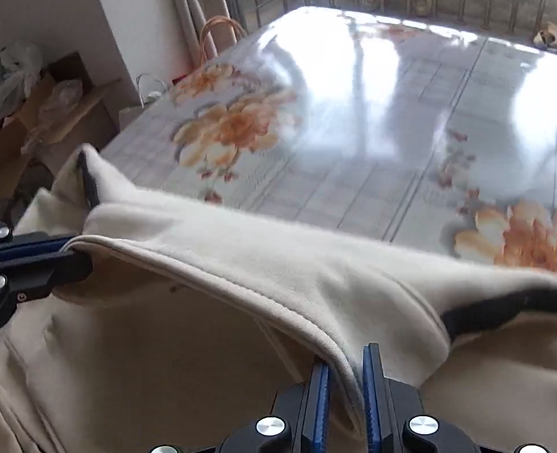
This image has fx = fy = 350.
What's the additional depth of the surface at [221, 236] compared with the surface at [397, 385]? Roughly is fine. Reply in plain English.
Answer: The surface at [221, 236] is farther by 6cm.
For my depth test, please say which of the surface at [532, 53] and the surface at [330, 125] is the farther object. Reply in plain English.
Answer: Looks like the surface at [532, 53].
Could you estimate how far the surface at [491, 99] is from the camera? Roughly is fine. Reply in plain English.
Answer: Its depth is about 29cm.
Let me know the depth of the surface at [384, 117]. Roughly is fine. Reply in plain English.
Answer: I'd estimate 29cm.
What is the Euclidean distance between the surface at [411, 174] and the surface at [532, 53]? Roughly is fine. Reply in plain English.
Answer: About 33cm.
